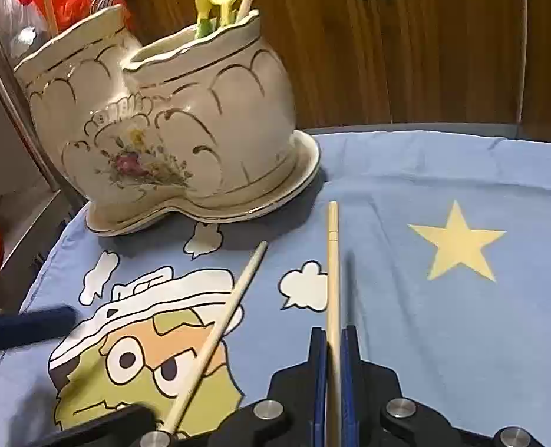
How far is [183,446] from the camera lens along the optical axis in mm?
68

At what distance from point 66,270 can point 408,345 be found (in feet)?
0.827

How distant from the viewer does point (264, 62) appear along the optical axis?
0.176m

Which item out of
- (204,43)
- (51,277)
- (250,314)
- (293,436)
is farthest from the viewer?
(51,277)

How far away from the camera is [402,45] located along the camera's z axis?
2.864 ft

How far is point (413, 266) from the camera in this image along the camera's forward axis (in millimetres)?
169

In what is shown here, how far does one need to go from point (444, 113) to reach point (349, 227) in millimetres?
970

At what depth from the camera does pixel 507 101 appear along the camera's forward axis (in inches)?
34.33

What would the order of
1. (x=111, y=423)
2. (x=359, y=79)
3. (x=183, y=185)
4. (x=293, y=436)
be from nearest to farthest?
1. (x=293, y=436)
2. (x=111, y=423)
3. (x=183, y=185)
4. (x=359, y=79)

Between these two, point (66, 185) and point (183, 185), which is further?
point (66, 185)

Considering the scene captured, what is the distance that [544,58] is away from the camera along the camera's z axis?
1.996 feet

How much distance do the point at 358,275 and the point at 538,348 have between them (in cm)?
9.4

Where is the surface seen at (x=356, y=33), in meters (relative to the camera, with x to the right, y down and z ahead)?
(0.206, -0.533, 0.891)

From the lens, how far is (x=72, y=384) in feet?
0.576

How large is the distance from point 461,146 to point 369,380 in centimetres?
19.5

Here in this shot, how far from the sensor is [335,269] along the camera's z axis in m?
0.153

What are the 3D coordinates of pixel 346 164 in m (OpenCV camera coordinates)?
(0.047, -0.040, 0.239)

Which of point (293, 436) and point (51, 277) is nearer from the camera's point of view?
point (293, 436)

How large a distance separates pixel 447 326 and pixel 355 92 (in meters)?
1.006

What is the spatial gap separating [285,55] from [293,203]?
914 mm

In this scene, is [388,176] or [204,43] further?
[388,176]

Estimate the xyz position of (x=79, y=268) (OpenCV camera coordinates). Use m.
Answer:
(-0.155, 0.032, 0.252)

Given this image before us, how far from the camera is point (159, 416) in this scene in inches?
5.83
